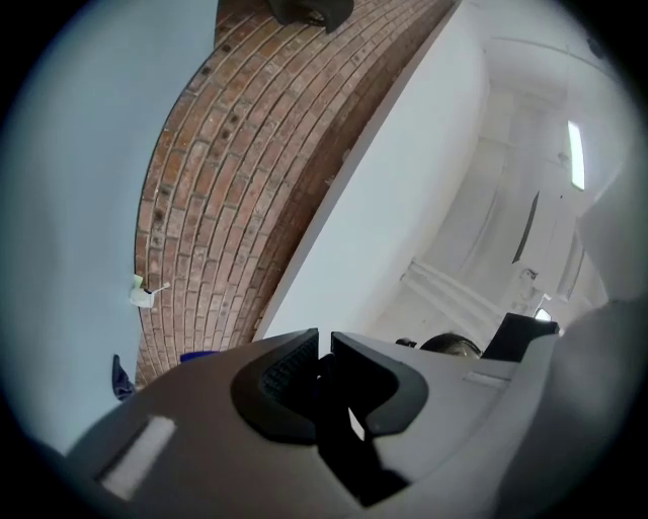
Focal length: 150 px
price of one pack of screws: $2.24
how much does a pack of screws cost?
$2.24 a pack
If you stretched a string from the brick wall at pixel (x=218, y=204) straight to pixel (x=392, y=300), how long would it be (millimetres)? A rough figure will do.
2024
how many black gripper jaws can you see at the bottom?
there are two black jaws.
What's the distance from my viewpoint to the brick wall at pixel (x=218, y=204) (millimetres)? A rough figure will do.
484
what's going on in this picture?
it's a fisheye view past a black gripper over a grey surface, with a curved-looking stretch of reddish brick, a pale blue area on the left and a white room with a bright light on the right.
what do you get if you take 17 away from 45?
45 minus 17 is 28.
